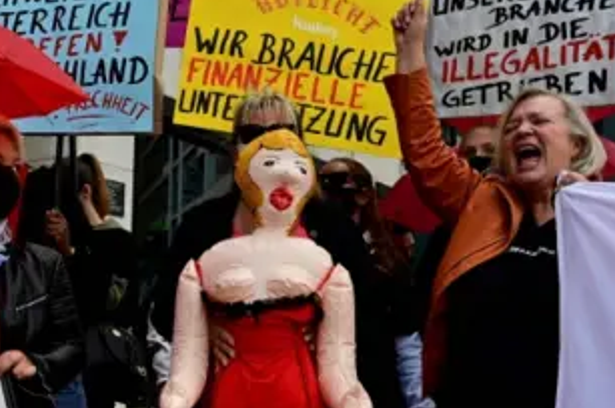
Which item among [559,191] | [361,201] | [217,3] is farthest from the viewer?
[217,3]

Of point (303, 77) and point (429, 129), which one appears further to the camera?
point (303, 77)

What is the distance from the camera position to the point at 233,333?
2559 millimetres

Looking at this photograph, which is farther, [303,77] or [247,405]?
[303,77]

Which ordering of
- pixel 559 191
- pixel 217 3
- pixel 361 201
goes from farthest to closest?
pixel 217 3, pixel 361 201, pixel 559 191

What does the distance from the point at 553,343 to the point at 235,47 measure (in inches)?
133

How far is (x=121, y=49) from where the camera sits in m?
4.52

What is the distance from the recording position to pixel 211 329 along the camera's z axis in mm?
2613

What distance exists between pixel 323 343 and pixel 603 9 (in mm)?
2416

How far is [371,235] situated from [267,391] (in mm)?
1380

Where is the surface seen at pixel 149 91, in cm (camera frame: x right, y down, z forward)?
(-75, -54, 443)

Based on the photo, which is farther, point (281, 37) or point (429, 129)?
point (281, 37)

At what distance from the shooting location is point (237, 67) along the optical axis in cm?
548

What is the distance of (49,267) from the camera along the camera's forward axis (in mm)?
2685

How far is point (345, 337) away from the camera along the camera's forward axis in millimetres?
2588

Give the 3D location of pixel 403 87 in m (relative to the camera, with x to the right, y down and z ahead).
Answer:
(0.27, -0.34, 2.81)

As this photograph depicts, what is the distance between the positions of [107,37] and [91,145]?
3.99 metres

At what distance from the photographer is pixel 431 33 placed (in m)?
4.84

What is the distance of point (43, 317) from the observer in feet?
8.47

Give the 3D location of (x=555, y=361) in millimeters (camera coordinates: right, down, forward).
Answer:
(643, 414, 2509)

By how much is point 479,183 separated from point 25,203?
1718mm

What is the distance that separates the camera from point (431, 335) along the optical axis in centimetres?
279

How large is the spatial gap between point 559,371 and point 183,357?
97cm
